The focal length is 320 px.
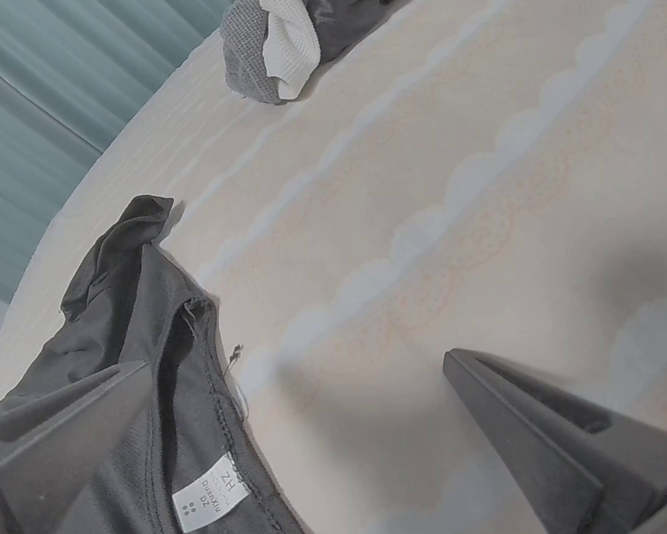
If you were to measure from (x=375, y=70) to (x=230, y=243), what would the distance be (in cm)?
14.3

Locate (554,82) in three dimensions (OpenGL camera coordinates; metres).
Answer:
(0.096, 0.071, -0.106)

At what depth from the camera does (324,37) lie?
19.8cm

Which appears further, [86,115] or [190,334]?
[86,115]

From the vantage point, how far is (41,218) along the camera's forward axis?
55.52 inches

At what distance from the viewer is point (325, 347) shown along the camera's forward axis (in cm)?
12.0

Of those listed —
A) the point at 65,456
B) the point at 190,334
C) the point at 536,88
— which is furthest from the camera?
the point at 190,334

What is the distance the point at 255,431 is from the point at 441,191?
0.388 ft

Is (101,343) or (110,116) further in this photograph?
(110,116)

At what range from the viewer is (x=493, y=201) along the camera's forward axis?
10.6cm

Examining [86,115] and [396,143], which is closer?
[396,143]

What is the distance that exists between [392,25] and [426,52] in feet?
0.207

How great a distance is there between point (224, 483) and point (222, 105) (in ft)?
1.149

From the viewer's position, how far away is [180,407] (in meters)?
0.142

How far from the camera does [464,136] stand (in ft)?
0.404

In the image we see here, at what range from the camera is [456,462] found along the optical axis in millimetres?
82

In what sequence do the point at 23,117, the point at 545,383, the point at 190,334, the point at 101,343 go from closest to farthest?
the point at 545,383, the point at 190,334, the point at 101,343, the point at 23,117

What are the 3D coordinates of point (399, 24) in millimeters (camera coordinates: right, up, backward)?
(54, 172, -189)

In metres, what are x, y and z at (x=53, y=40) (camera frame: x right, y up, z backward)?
(-1.221, 0.953, -0.832)

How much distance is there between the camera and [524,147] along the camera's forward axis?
10.6 cm

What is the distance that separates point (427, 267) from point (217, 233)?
0.139 meters

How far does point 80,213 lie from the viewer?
61.1 centimetres

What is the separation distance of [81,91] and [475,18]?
1681 millimetres
